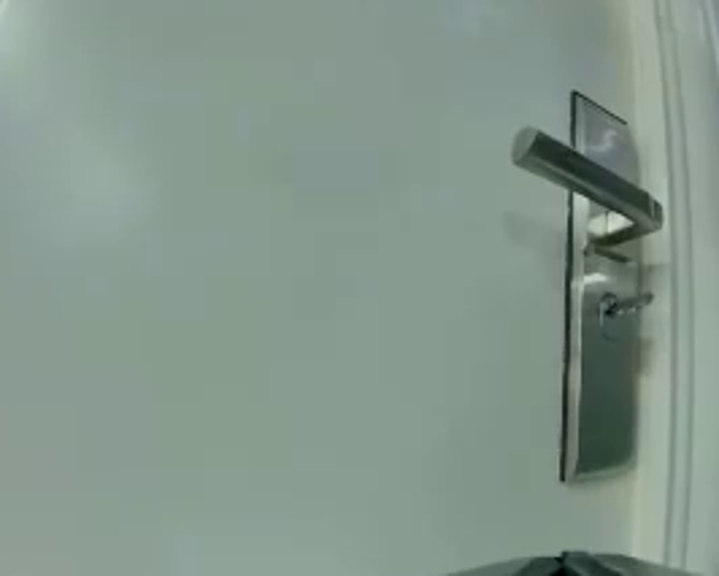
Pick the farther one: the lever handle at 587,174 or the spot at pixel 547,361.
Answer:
spot at pixel 547,361
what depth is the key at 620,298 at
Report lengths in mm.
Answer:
281
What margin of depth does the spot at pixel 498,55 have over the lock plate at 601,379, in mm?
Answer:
49
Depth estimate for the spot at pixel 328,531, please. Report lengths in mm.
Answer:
218
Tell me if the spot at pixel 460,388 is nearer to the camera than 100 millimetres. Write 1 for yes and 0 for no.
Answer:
0
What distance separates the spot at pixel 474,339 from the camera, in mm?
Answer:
257
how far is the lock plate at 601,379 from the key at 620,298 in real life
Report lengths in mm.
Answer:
71
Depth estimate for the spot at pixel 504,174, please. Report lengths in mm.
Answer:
289
